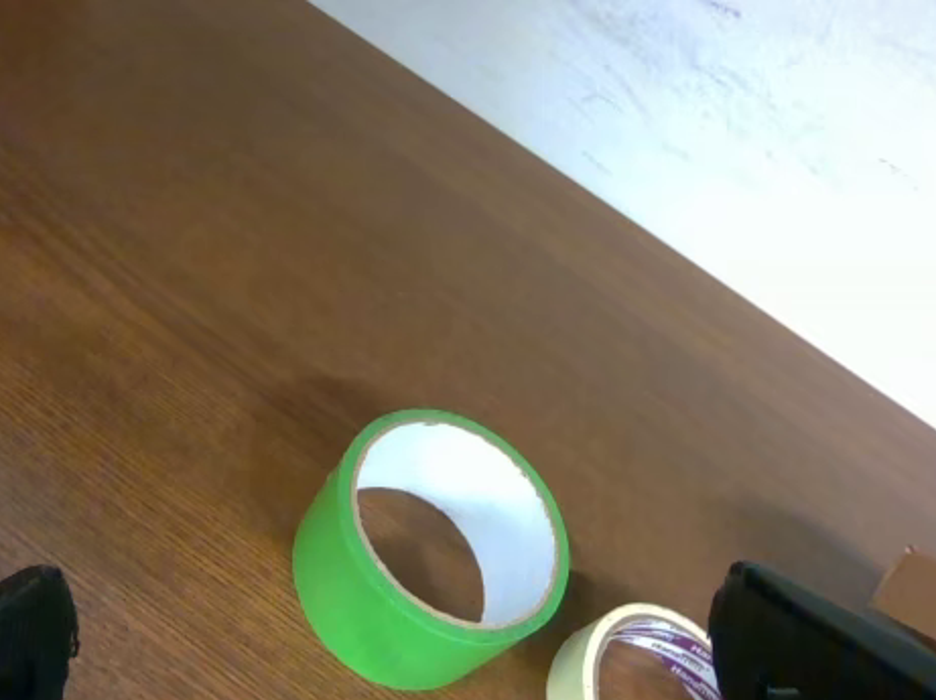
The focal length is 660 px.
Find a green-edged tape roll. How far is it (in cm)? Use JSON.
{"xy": [423, 453], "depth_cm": 26.2}
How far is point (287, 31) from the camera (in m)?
0.54
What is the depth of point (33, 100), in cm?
34.8
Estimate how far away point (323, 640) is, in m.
0.23
